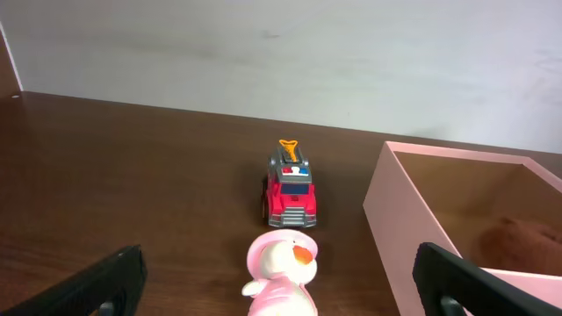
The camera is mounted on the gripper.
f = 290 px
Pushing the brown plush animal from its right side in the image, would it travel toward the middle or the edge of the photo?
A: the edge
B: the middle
B
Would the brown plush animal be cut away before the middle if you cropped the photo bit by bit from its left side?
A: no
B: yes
A
